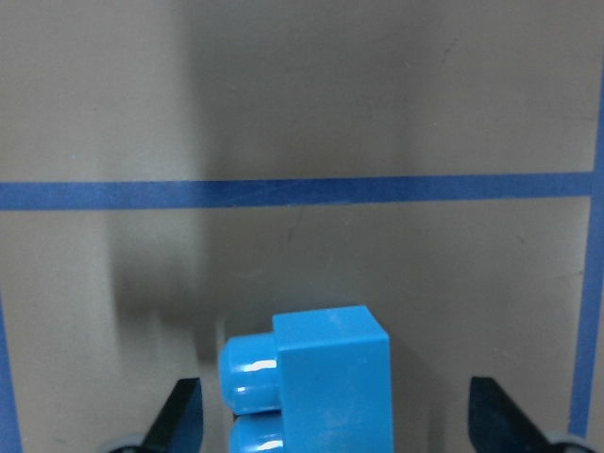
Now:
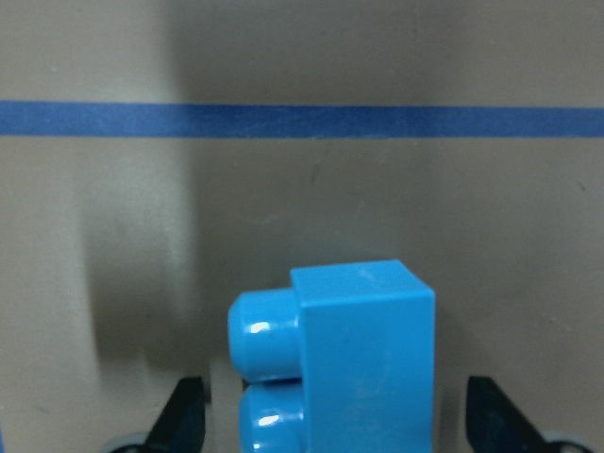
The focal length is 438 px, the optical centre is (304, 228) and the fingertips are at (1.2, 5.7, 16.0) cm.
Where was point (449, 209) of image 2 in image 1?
[406, 261]
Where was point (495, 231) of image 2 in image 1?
[447, 279]
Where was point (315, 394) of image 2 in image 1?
[292, 425]
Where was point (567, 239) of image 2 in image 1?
[511, 284]
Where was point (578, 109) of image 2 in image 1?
[513, 175]
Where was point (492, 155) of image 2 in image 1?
[441, 215]
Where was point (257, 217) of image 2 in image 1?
[243, 272]
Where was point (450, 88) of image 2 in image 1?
[402, 161]
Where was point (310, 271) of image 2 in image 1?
[289, 317]
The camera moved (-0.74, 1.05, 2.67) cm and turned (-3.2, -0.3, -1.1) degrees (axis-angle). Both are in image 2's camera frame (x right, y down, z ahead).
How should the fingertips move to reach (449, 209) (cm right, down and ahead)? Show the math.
Match in image 1: (406, 261)
Lens distortion: small
Without the rotation = (406, 261) rotated by (3.2, 0.3, 1.1) degrees = (408, 238)
Disparity in x = 408 - 449 = -41 px
Pixels from centre = 408 - 304 = 104 px
Depth = (focal length * move right - pixels from centre * move ahead) / disparity = (438 * (-0.74) - 104 * 2.67) / (-41) = (-324.12 - 277.68) / (-41) = -601.8 / (-41) = 14.7 cm
Right of the camera = (x - centre x) * depth / focal length = (449 - 304) * 14.7 / 438 = 4.9 cm
Down from the camera = (y - centre y) * depth / focal length = (209 - 228) * 14.7 / 438 = -0.6 cm
From the fingertips = (right, down, depth) - fingertips = (4.9, -0.6, 14.7) - (1.2, 5.7, 16.0) = (3.7, -6.3, -1.3) cm
Between the fingers? no
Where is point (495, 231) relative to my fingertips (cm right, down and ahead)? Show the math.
Match in image 1: (447, 279)
Lens distortion: small
Without the rotation = (447, 279) rotated by (3.2, 0.3, 1.1) degrees = (448, 257)
Disparity in x = 448 - 495 = -47 px
Pixels from centre = 448 - 304 = 144 px
Depth = (focal length * move right - pixels from centre * move ahead) / disparity = (438 * (-0.74) - 144 * 2.67) / (-47) = (-324.12 - 384.48) / (-47) = -708.6 / (-47) = 15.1 cm
Right of the camera = (x - centre x) * depth / focal length = (495 - 304) * 15.1 / 438 = 6.6 cm
Down from the camera = (y - centre y) * depth / focal length = (231 - 228) * 15.1 / 438 = 0.1 cm
From the fingertips = (right, down, depth) - fingertips = (6.6, 0.1, 15.1) - (1.2, 5.7, 16.0) = (5.4, -5.6, -0.9) cm
Between the fingers? no
